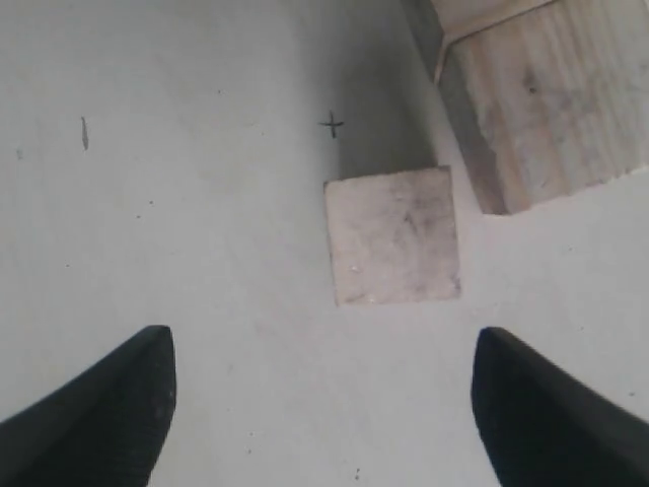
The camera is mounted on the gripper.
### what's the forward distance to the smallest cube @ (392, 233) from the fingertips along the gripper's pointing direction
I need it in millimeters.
about 39 mm

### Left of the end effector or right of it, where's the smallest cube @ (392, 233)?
right

